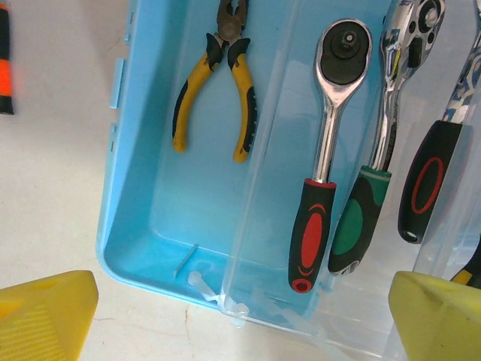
(1) Someone wants to drag the yellow-handled pliers located at (243,77) to the light-blue translucent plastic case located at (161,207). Do they drag it right or left in the picture?
Solution: Left.
(2) which way vertically in the image should the gripper go to back away from the yellow-handled pliers located at (243,77), down or up?
Solution: Down.
